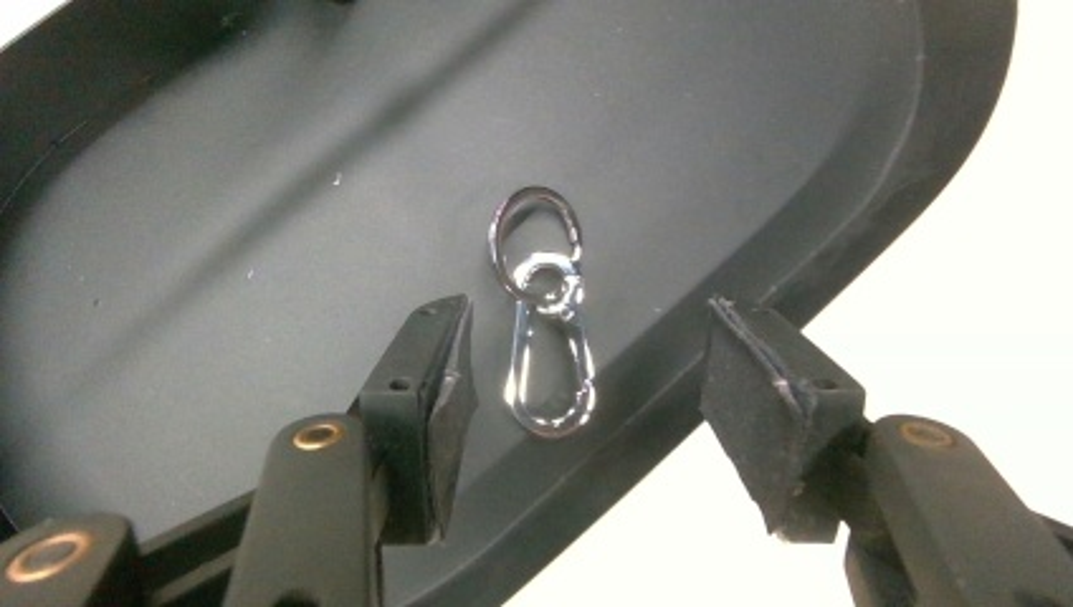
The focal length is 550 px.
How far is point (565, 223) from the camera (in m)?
0.152
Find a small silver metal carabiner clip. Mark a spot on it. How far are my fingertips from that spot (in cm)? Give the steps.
Where the fingertips would meet: at (583, 340), depth ≈ 11.4 cm
Small silver metal carabiner clip: at (558, 304), depth ≈ 15.0 cm
Forward = object depth - fingertip depth = 15.0 - 11.4 = 3.6 cm
Right of the fingertips ≈ -0.4 cm
Down from the fingertips ≈ -0.7 cm
Total distance = sqrt(forward^2 + right^2 + down^2) = sqrt(3.6^2 + (-0.4)^2 + (-0.7)^2) = 3.7 cm
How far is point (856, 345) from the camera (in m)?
0.164
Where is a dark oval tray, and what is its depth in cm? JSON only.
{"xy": [266, 155], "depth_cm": 14.3}
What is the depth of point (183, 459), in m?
0.138
